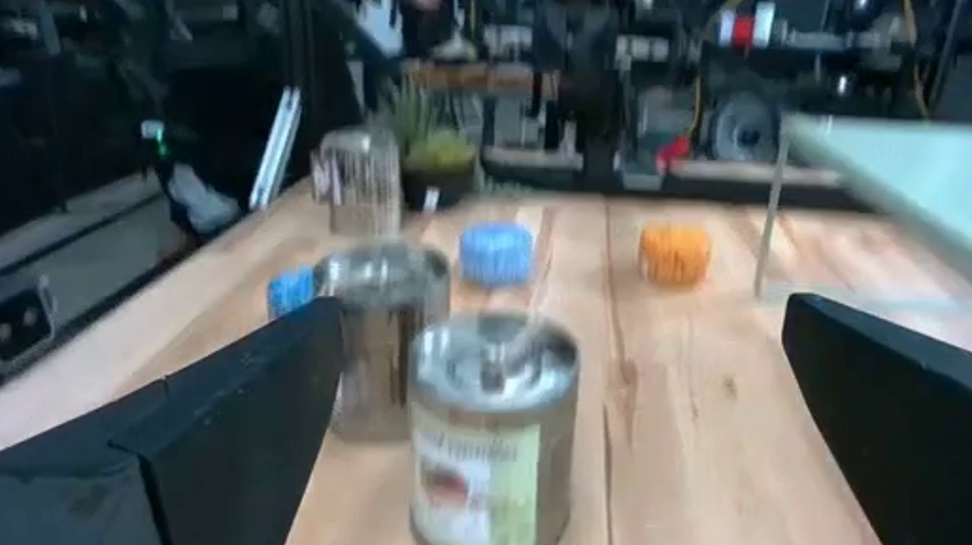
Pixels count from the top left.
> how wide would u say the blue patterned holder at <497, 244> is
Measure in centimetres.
6.2 cm
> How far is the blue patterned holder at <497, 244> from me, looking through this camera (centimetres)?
50.6 cm
